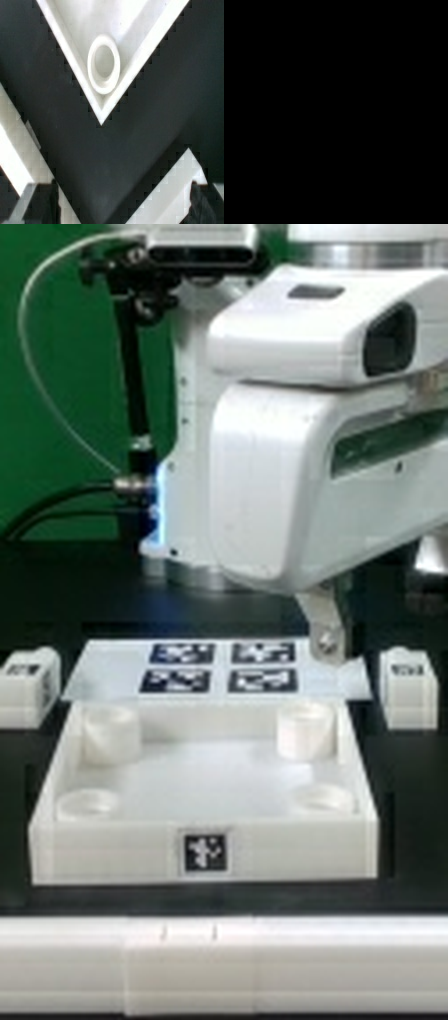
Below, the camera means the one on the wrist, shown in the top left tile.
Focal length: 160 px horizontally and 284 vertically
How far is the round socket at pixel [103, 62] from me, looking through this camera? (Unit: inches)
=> 7.1
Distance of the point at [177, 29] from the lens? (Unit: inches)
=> 7.1
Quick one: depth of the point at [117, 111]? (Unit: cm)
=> 19.2
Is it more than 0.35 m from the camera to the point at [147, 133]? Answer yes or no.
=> No
